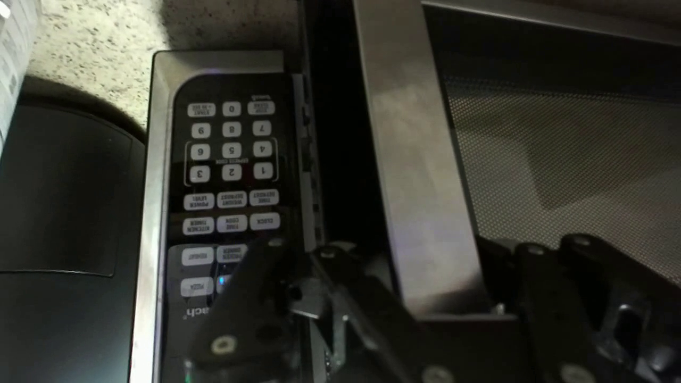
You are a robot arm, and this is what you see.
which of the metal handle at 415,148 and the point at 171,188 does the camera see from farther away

The point at 171,188 is the farther one.

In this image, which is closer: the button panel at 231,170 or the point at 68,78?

The button panel at 231,170 is closer.

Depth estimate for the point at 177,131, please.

246 millimeters.

